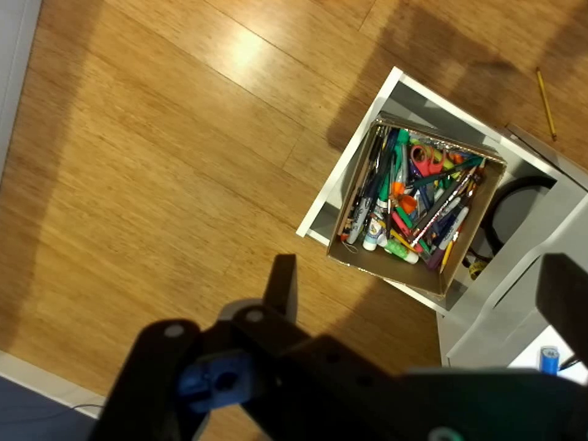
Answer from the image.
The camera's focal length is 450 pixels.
Where along the depth axis is the surface at (49, 101), counting from the camera? Tell me briefly.
Somewhere near 1.4 meters.

Checking: how far is the surface at (0, 348) from my camera right now? Tell me briefly.
Looks like 1.9 meters.

The surface at (396, 237) — depth? Tell me briefly.
0.7 meters from the camera.

How far apart, point to point, are the surface at (49, 101) and the surface at (112, 252)? Tell me briefly.
Around 0.5 meters.

Estimate how far the surface at (0, 348) lies from the surface at (567, 50) in the physical scene. Tell me briefly.
About 2.2 meters, straight-line.

